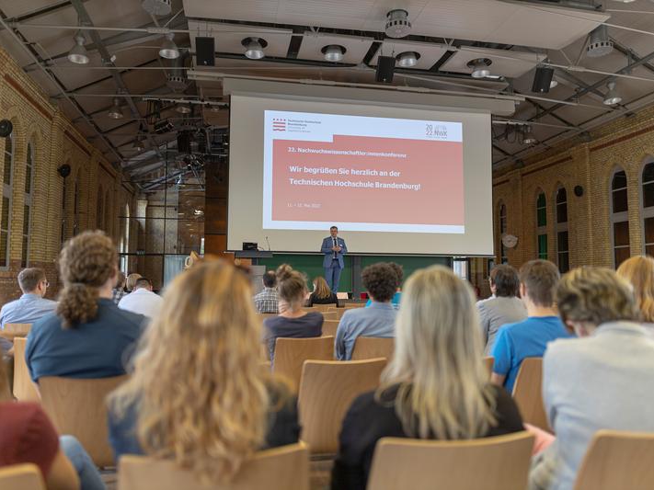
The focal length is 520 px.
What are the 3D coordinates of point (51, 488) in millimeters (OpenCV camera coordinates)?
(-667, 591, 1246)

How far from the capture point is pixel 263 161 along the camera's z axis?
30.0 feet

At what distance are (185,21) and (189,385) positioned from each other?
911cm

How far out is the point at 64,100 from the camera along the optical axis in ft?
36.7

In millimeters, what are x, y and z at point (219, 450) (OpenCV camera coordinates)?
(-208, 396, 995)

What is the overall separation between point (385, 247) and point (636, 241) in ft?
22.1

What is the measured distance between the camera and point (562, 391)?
1.42 meters

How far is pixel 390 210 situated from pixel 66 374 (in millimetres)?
7983

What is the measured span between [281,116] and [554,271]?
7.48 m

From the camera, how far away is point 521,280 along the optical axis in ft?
8.95

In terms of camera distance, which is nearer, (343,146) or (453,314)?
(453,314)

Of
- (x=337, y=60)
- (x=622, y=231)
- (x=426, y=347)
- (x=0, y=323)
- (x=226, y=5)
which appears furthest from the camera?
(x=622, y=231)

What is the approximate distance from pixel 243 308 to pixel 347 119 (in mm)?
8866

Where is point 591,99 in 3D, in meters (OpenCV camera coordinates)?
(6.13, -3.36, 12.02)

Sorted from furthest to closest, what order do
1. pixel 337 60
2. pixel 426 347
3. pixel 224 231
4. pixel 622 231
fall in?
pixel 224 231
pixel 622 231
pixel 337 60
pixel 426 347

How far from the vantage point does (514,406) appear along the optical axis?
53.6 inches

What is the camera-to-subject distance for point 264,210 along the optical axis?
30.0 feet

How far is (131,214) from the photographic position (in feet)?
62.4

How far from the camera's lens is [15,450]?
1058 millimetres

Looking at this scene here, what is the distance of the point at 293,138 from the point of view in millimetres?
9307

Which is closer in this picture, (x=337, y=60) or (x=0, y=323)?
(x=0, y=323)

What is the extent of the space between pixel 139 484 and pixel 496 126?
1495 centimetres

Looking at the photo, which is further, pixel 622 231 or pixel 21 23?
pixel 622 231
